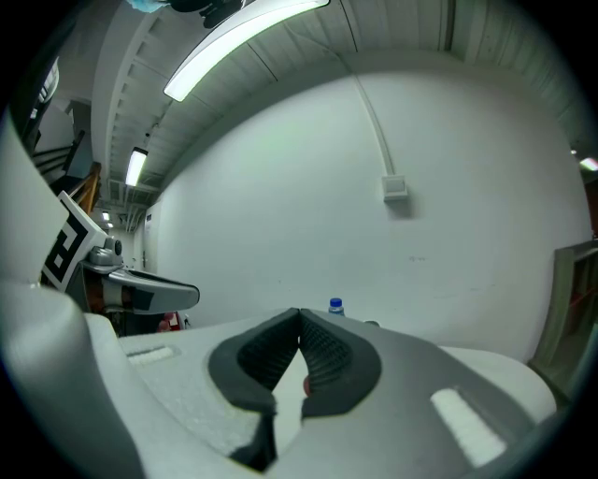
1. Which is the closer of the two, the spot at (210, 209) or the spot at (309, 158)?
spot at (309, 158)
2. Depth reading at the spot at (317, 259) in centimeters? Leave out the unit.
60.8
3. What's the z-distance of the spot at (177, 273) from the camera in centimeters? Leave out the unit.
129.0
